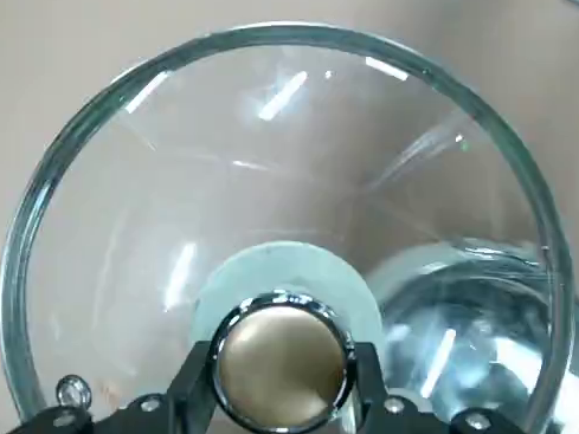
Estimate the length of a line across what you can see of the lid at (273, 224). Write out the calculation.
Real span ≈ 16.5 cm
Edge pixels: (17, 215), (563, 235)
Span in the image = √((563 - 17)² + (235 - 215)²) = 546 px
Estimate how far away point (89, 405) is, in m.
0.152
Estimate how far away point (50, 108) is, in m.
0.506
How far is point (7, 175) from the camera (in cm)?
50.3
